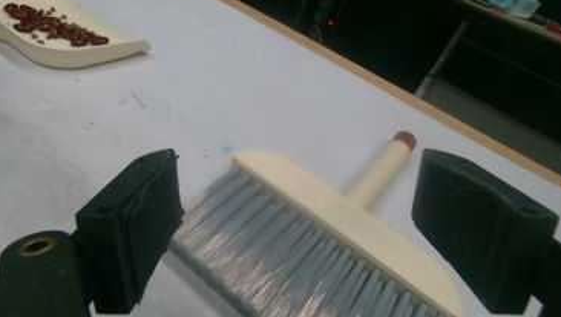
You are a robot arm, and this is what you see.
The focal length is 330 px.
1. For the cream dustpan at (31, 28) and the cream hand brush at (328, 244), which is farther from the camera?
That's the cream dustpan.
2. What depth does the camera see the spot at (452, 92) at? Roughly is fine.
I'd say 157 centimeters.
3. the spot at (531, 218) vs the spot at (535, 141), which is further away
My answer is the spot at (535, 141).
